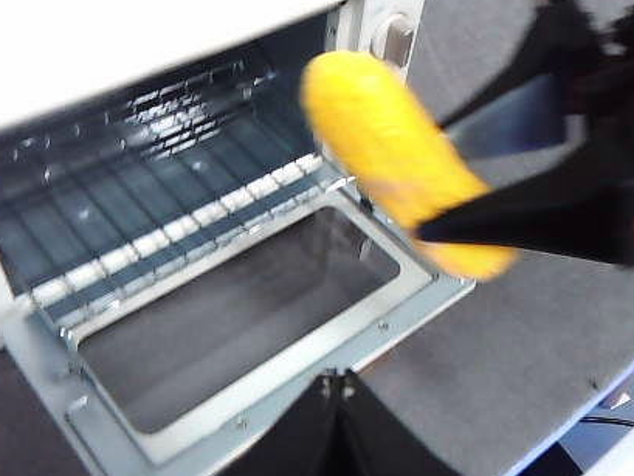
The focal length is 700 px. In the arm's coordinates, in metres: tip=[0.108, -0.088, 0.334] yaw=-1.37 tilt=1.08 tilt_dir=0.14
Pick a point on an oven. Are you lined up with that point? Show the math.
Oven: pixel (109, 0)
Going straight down, the gripper lands: below the image
Error right in the image ~ -0.120 m
Error up in the image ~ 0.318 m
Image right, in the arm's axes = (cos(yaw), sin(yaw)) = (cos(-1.37), sin(-1.37)) = (0.199, -0.980)
Image up, in the arm's axes = (-sin(yaw), cos(yaw)) = (0.980, 0.199)
Move = error right * image right + error up * image up = -0.120 * (0.199, -0.980) + 0.318 * (0.980, 0.199) = (0.288, 0.181) m
Goal = tip + move = (0.108, -0.088) + (0.288, 0.181) = (0.396, 0.093) m
Length of the move = sqrt(0.288**2 + 0.181**2) = 0.340 m
Lined up (within 0.02 m)? 0.340 >= 0.02, so no
